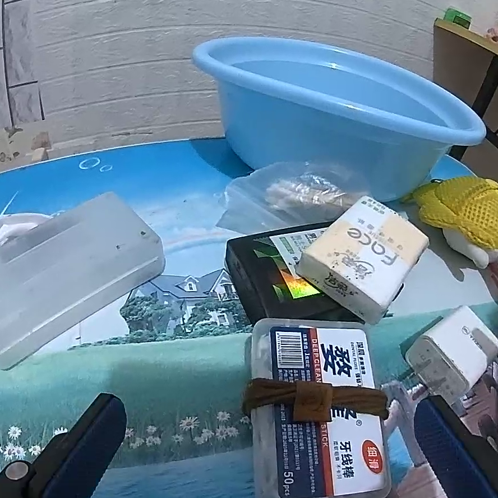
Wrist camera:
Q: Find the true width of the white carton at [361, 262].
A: I'd estimate 4.6 cm.
